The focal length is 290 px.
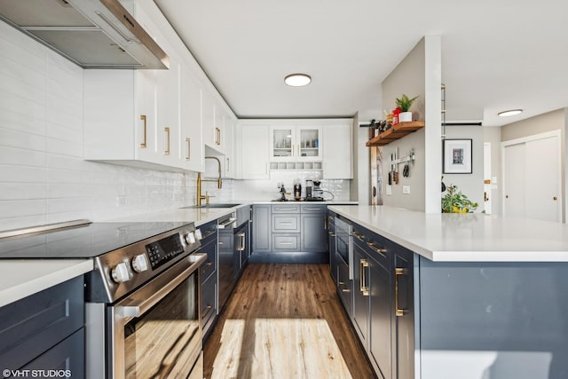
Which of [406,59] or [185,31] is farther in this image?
[406,59]

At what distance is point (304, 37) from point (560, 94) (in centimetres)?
395

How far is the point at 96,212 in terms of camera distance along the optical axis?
5.54 feet

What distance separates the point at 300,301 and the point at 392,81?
2.35 meters

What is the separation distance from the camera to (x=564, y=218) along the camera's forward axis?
469 cm

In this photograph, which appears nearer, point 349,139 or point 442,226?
point 442,226

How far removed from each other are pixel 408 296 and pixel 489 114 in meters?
5.18

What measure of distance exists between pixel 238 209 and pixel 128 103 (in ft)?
5.50

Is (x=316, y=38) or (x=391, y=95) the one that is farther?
(x=391, y=95)

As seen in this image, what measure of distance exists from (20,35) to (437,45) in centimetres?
255

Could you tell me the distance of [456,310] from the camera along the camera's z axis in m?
1.03

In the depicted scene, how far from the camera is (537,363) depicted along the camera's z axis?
39.4 inches

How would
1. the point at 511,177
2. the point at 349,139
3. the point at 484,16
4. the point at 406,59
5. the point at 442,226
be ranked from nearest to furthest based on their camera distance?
the point at 442,226 → the point at 484,16 → the point at 406,59 → the point at 349,139 → the point at 511,177

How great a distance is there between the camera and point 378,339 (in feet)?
4.87

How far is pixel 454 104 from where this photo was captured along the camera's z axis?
4.37 meters

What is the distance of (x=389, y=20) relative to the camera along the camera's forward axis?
2.04 meters

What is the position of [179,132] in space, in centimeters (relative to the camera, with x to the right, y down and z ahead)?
(-79, -43, 221)

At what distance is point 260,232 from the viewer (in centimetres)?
425

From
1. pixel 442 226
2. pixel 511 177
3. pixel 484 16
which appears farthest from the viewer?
pixel 511 177

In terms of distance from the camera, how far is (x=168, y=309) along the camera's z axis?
3.90 feet

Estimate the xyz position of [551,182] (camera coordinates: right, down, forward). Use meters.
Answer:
(4.56, -0.12, 4.96)

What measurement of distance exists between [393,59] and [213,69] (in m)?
1.71

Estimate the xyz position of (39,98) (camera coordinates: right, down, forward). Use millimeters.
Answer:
(-1128, -418, 1345)
